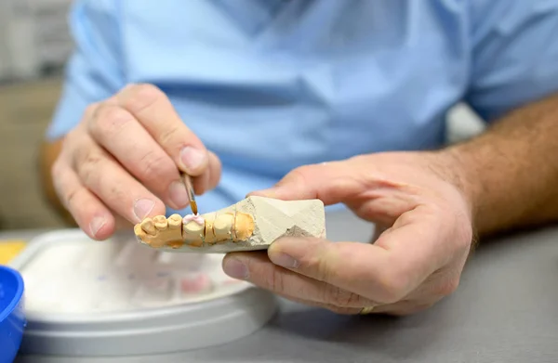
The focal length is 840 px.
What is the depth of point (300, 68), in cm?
46.6
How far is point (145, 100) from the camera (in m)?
0.374
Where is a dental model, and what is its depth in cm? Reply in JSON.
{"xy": [234, 226], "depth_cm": 30.4}
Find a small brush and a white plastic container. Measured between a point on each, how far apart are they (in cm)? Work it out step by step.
Small brush: pixel (190, 191), depth ≈ 34.5 cm
White plastic container: pixel (131, 298), depth ≈ 34.5 cm
Offset across the image ≈ 5.0 cm
Depth offset = 34.5 - 34.5 = 0.0 cm
Total distance = √(offset across the image² + depth offset²) = √(5.0² + 0.0²) = 5.0 cm
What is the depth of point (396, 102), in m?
0.472
